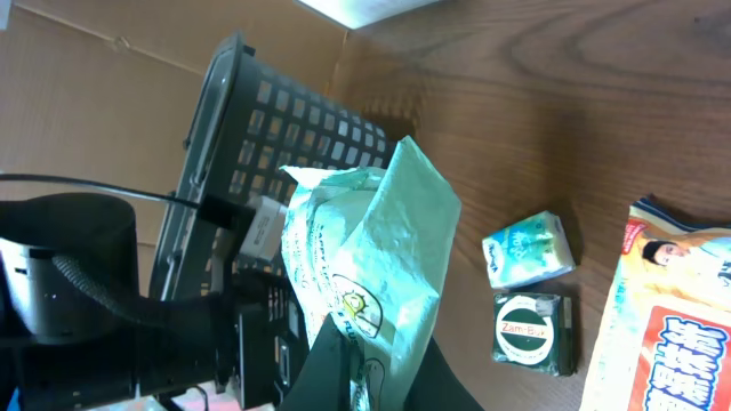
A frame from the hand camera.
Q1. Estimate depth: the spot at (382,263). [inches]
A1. approx. 2.9 in

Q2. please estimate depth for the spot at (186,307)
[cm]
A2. approx. 24.1 cm

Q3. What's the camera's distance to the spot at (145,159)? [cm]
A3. approx. 78.2 cm

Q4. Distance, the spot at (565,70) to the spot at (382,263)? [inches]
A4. approx. 15.2 in

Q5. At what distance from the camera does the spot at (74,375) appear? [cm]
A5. approx. 20.4 cm

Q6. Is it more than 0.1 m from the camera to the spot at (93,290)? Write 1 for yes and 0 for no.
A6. 1

